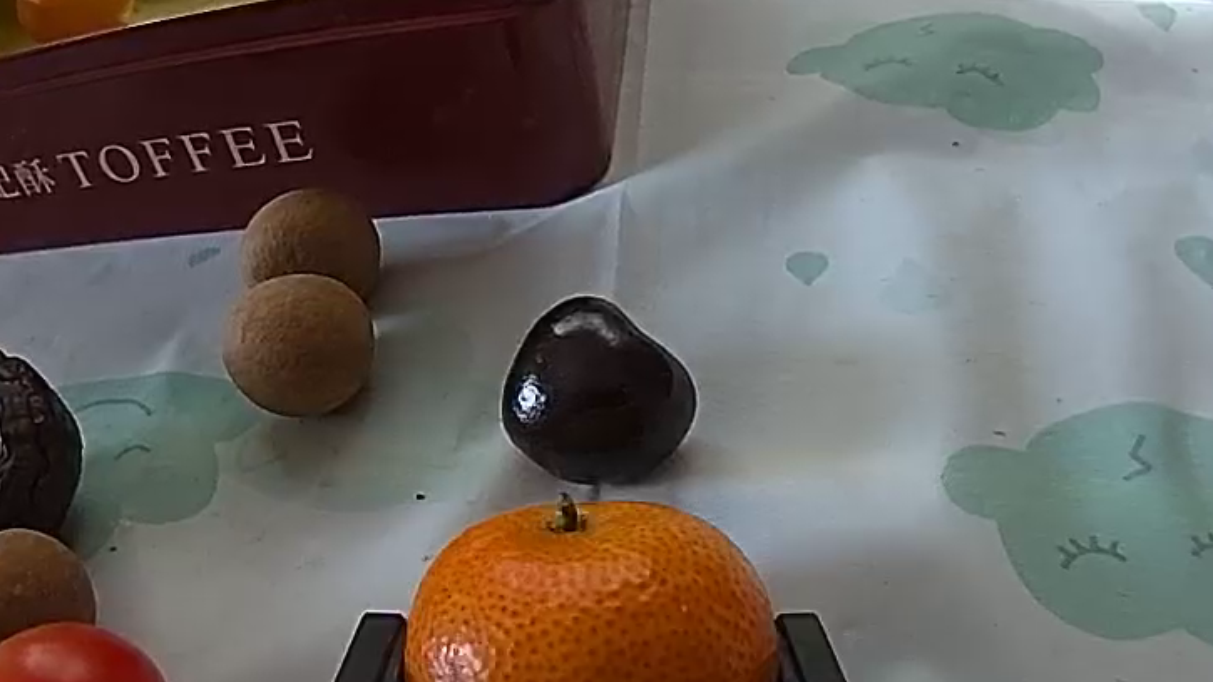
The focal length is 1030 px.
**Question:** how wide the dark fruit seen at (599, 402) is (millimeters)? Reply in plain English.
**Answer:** Measured across, the dark fruit seen at (599, 402) comes to 26 mm.

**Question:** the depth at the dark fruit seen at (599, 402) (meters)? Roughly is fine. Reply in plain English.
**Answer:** Looking through the camera, the dark fruit seen at (599, 402) is about 0.14 m away.

